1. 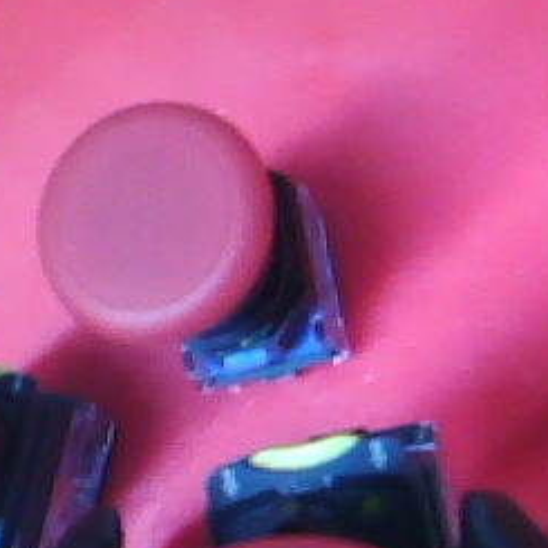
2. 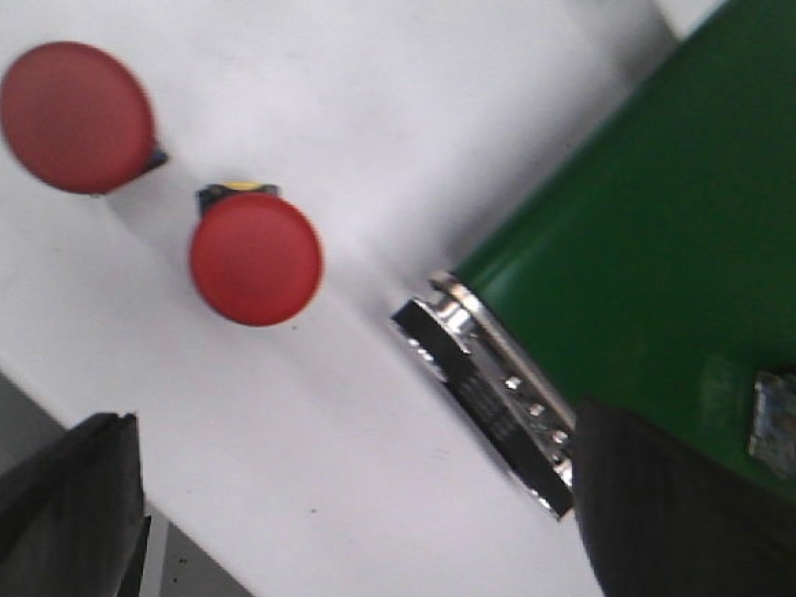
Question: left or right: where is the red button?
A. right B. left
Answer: B

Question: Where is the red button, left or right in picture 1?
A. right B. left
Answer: B

